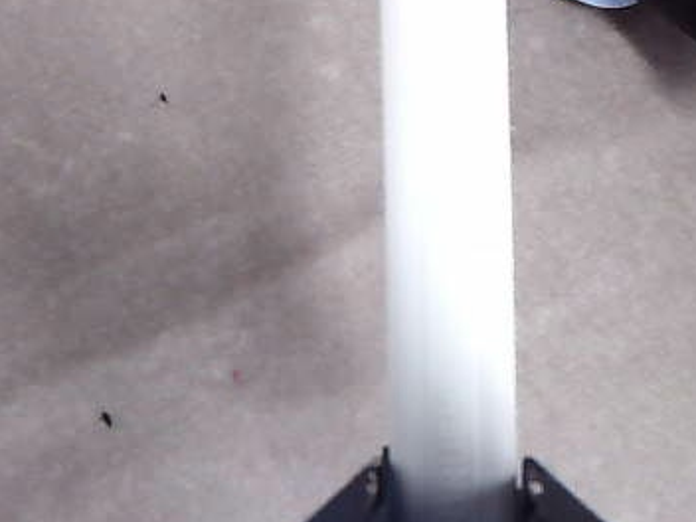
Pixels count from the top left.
From the viewpoint of this photo, the surface at (50,64) is 343 millimetres away.
The surface at (402,133) sits 118 millimetres from the camera.
The surface at (443,459) appears at a camera distance of 115 millimetres.
Along the camera's viewing axis, the surface at (22,115) is 334 millimetres out.
The estimated depth of the surface at (631,394) from the camera is 326 millimetres.
